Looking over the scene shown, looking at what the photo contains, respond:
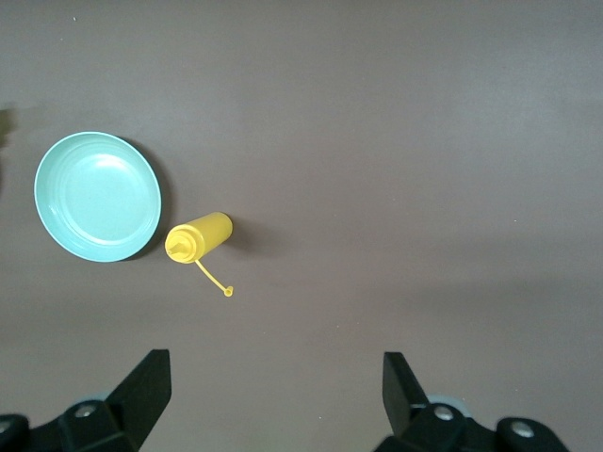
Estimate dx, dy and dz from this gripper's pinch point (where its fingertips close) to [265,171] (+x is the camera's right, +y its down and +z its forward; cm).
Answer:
(-4.8, -14.4, 39.0)

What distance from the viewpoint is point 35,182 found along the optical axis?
549 millimetres

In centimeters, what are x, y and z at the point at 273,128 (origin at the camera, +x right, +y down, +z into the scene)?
(-4.5, -14.7, 54.2)

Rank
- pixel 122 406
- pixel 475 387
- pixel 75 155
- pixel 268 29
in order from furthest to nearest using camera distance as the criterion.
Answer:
pixel 475 387 → pixel 75 155 → pixel 268 29 → pixel 122 406

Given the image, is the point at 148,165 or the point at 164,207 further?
the point at 164,207

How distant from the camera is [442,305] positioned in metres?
0.572

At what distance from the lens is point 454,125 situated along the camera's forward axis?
0.526 metres

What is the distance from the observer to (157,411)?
139mm

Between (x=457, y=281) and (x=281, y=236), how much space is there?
0.282 meters

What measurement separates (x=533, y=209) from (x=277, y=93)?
417 mm

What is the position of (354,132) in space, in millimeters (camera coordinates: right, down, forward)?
(75, -140, 536)

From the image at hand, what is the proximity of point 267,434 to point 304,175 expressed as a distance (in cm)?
45.3

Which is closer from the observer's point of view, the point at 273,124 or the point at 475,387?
the point at 273,124

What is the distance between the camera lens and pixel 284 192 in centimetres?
55.7

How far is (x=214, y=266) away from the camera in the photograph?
585 millimetres

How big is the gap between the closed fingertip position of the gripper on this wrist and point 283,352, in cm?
46.4

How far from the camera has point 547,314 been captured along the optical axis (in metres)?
0.566

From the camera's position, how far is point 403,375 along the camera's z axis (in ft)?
0.412

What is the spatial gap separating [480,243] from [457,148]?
148mm

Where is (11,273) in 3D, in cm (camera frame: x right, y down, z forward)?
(-49.3, 7.8, 61.0)

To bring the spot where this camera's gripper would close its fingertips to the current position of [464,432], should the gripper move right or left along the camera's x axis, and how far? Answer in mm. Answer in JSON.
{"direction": "right", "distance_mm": 55}

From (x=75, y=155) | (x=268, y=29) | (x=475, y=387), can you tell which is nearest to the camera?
(x=268, y=29)

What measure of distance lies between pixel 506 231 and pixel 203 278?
1.566 ft

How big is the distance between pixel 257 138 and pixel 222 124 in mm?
56

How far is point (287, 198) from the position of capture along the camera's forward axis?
0.558 meters

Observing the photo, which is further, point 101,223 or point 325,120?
point 101,223

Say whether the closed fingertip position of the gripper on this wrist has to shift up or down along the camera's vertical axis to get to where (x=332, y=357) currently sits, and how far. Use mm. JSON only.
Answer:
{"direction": "down", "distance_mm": 154}
